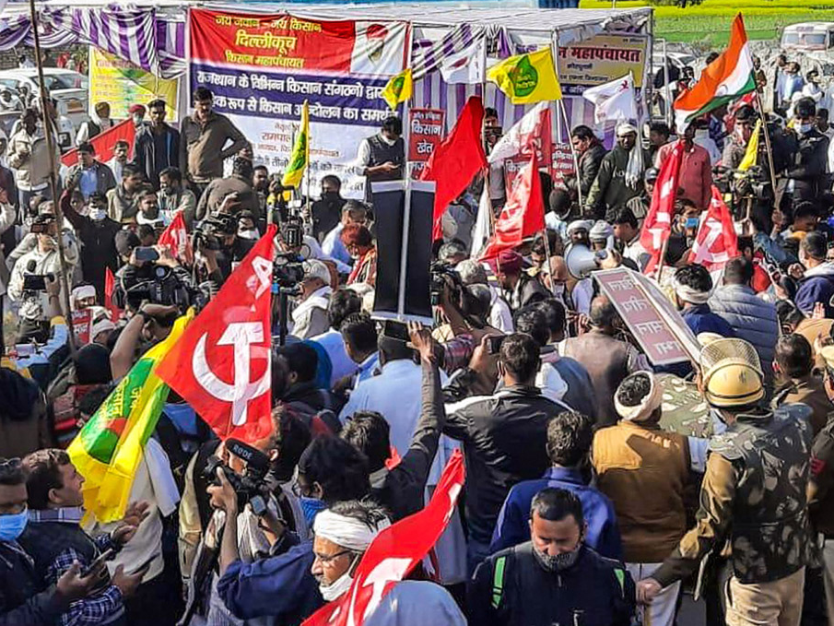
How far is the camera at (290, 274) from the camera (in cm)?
705.9
